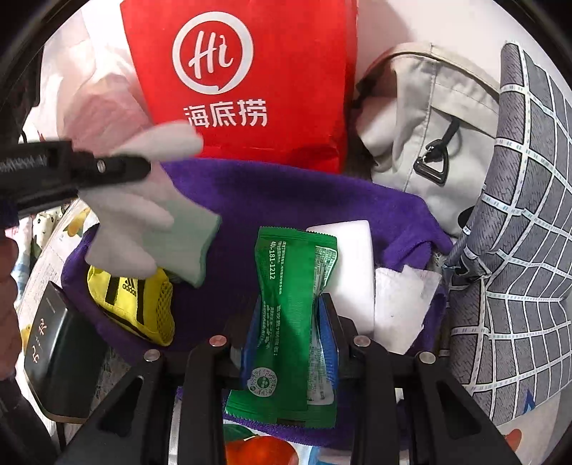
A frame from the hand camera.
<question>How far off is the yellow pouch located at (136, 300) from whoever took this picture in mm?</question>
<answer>143 mm</answer>
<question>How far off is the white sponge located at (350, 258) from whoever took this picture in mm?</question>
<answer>137 mm</answer>
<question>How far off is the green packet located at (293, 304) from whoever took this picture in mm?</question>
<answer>108 mm</answer>
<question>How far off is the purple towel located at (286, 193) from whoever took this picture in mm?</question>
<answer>212 mm</answer>
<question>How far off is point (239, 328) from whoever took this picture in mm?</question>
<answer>81 mm</answer>
